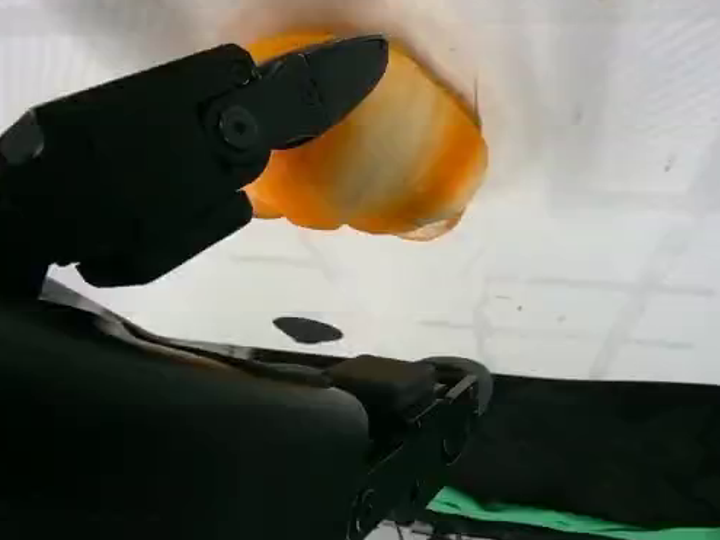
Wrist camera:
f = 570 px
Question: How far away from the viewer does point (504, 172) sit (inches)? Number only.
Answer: 8.6

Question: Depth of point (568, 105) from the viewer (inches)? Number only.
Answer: 7.1

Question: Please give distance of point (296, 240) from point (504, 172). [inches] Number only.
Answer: 5.1

